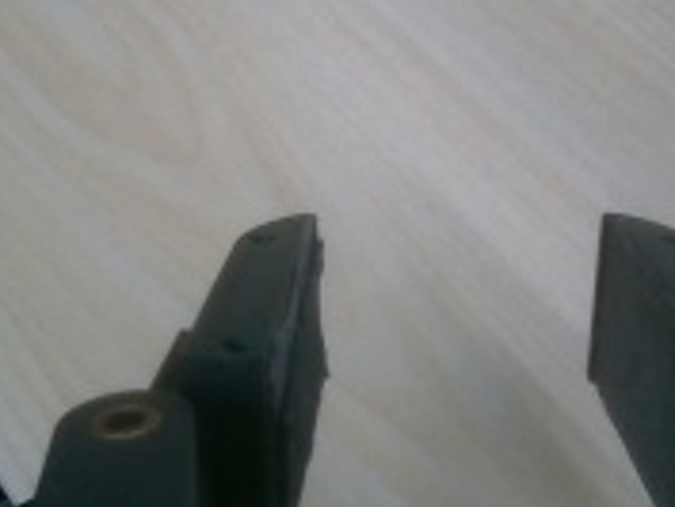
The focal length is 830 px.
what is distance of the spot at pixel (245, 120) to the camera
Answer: It's about 16.0 centimeters away.
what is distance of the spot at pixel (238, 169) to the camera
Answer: It's about 15.6 centimeters away.
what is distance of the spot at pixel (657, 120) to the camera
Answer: It's about 14.6 centimeters away.
